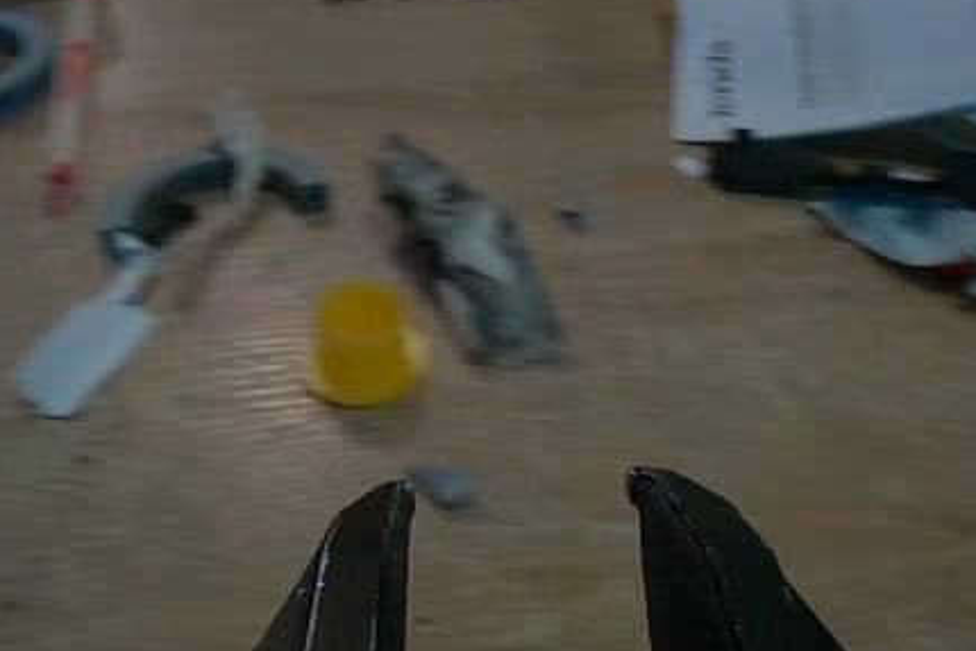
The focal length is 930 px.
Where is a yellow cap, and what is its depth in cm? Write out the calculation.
Location: (364, 341)
Endpoints: (369, 282), (369, 409)
Apparent size = 409 − 282 = 127 px
Physical size ≈ 3.0 cm
Depth = focal length × physical size ÷ apparent size = 930 × 3.0 ÷ 127 = 22.0 cm
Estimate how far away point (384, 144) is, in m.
0.299
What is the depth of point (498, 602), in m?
0.183
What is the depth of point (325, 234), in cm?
26.7
